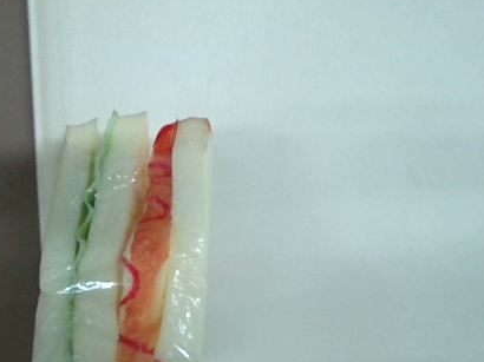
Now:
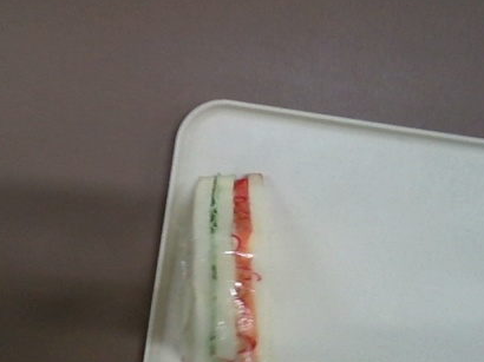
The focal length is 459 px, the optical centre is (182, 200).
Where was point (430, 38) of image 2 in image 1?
out of view
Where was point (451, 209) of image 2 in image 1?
[459, 12]
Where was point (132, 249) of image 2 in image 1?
out of view
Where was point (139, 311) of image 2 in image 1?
[26, 240]
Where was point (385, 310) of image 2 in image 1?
[381, 178]
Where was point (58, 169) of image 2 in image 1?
out of view
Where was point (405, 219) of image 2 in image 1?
[397, 37]
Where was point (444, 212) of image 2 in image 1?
[450, 19]
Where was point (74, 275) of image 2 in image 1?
out of view
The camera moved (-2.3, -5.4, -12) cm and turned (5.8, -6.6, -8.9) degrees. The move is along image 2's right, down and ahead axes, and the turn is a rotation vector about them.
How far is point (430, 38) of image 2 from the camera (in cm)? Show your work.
In image 1: out of view, so can't triangulate
Depth ≈ 32.6 cm
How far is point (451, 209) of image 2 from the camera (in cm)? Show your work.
In image 1: (459, 12)
Lens distortion: small
Corrected for the turn = (459, 12) rotated by (-5.8, 6.6, 8.9) degrees = (550, 102)
Shift in y = 102 − 209 = -107 px
Pixels from centre = 102 − 200 = -98 px
Depth = (focal length × move down − pixels from centre × move ahead) / shift = (459 × (-5.4) − (-98) × (-12)) / (-107) = (-2478.6 − 1176) / (-107) = -3654.6 / (-107) = 34.2 cm
